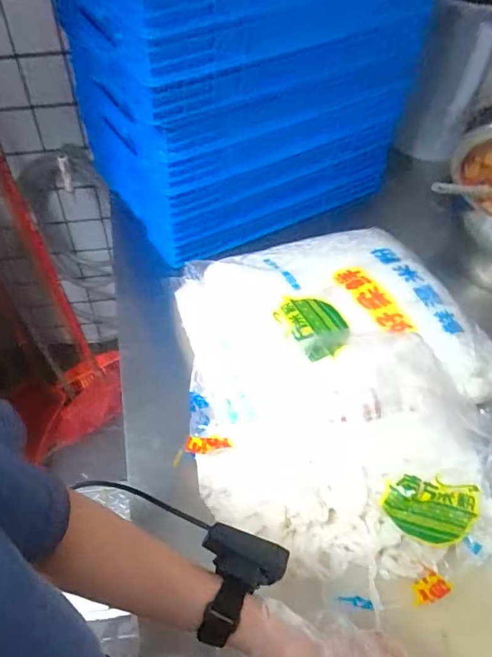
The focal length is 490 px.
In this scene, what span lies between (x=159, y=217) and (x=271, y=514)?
522mm

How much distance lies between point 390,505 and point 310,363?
0.639ft

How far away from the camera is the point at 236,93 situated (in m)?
0.721

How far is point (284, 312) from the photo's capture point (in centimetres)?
66.8

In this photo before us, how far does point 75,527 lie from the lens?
0.351m

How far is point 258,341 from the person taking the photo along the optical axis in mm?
662

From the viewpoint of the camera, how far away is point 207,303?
2.442 ft

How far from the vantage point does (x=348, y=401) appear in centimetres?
60.6

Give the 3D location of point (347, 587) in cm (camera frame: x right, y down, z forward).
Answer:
(11.2, 28.1, 49.7)

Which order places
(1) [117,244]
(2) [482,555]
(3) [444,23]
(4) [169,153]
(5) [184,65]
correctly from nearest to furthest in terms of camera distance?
1. (2) [482,555]
2. (5) [184,65]
3. (4) [169,153]
4. (3) [444,23]
5. (1) [117,244]

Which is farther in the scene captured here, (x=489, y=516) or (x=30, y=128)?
(x=30, y=128)

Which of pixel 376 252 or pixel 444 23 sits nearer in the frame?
pixel 376 252

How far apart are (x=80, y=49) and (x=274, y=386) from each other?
63.0 cm

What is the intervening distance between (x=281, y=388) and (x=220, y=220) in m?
0.355

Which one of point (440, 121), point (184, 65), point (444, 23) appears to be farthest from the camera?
point (440, 121)

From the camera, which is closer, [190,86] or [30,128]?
[190,86]

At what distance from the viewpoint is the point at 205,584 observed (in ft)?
1.170

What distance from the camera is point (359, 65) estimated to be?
81.5 cm

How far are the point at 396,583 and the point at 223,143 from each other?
0.626 metres

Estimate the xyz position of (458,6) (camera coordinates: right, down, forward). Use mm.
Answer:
(308, -455, 883)

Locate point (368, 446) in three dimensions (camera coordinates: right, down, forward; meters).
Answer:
(0.144, 0.144, 0.579)

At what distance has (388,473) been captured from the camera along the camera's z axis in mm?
569

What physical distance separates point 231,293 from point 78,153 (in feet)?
2.890
